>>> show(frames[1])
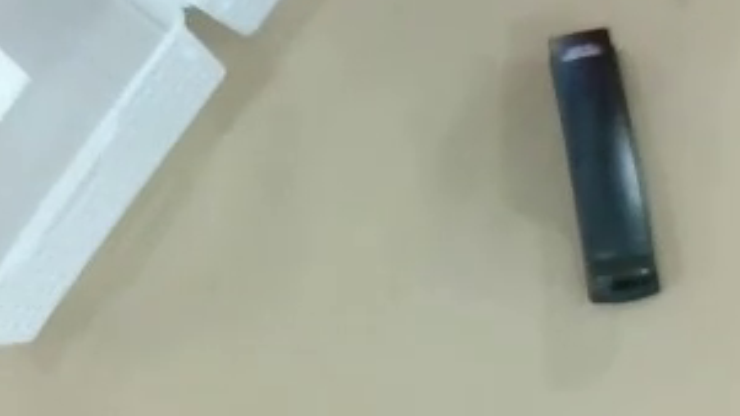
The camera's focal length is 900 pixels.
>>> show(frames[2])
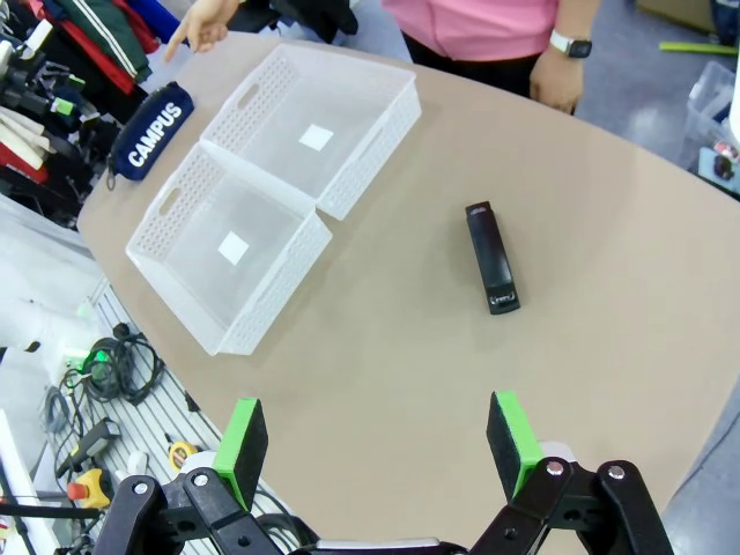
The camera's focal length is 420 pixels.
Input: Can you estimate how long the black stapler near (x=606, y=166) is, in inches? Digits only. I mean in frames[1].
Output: 4.8
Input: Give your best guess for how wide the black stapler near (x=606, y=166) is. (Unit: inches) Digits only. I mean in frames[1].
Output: 1.2
